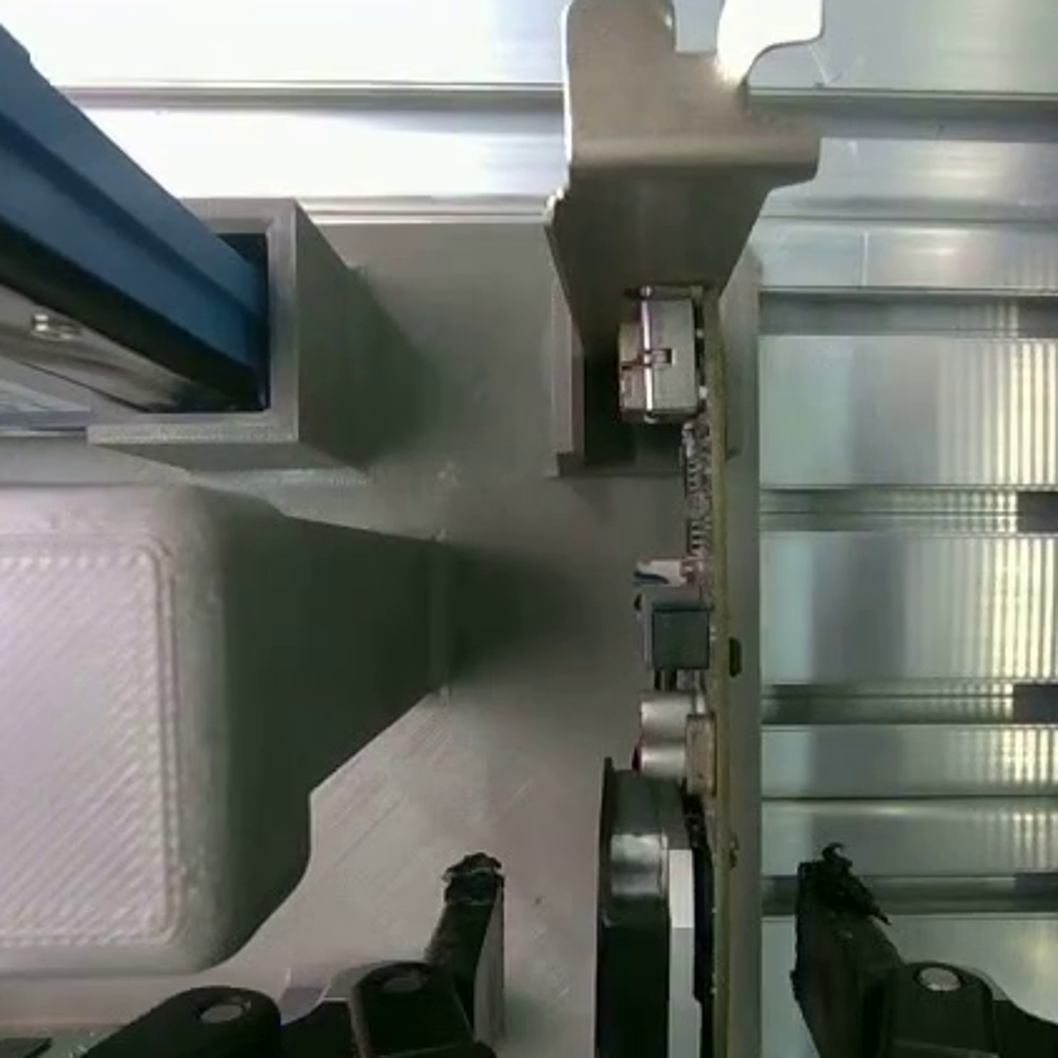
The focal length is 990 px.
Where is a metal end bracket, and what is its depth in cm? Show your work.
Location: (675, 166)
Endpoints: (571, 170), (814, 175)
Size in the image = √((814 - 571)² + (175 - 170)²) = 243 px
Actual size ≈ 1.9 cm
Distance = focal length · actual size / size in the image = 990 · 1.9 / 243 = 7.7 cm
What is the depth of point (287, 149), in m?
0.196
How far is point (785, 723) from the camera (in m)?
0.203
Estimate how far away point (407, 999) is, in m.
0.100
